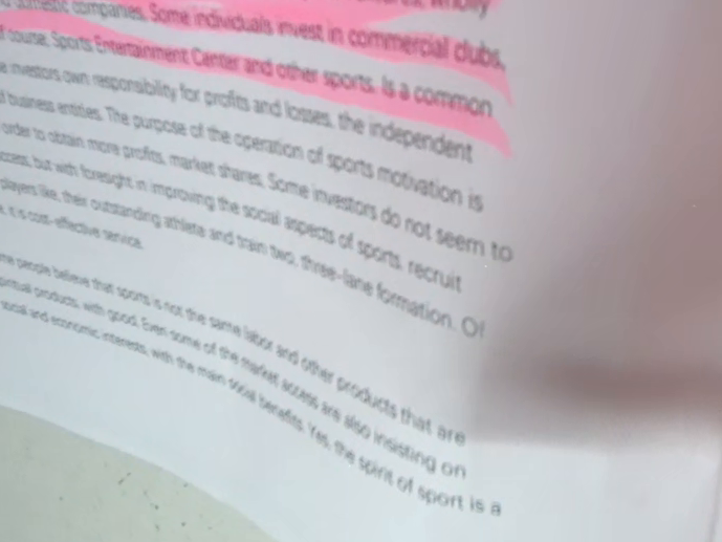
From where the camera sits, does the point at [132, 5] lie nearer than the point at [597, 306]?
(A) Yes
(B) No
Answer: B
